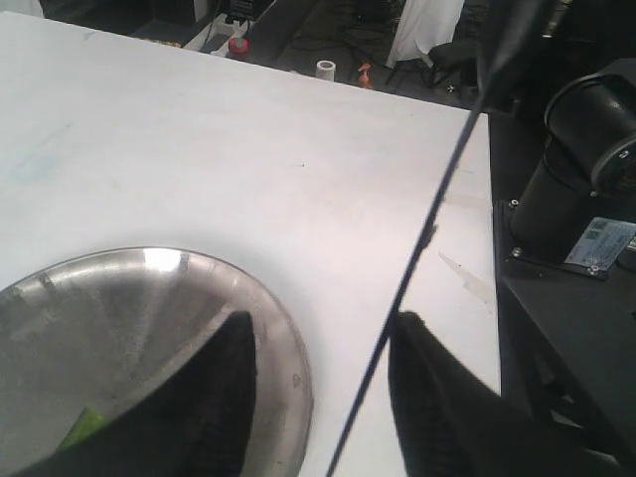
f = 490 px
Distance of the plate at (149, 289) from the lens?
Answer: Around 404 mm.
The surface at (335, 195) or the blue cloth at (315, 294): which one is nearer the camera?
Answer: This photo doesn't show any blue cloth.
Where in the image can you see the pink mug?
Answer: I don't see any pink mug in this image.
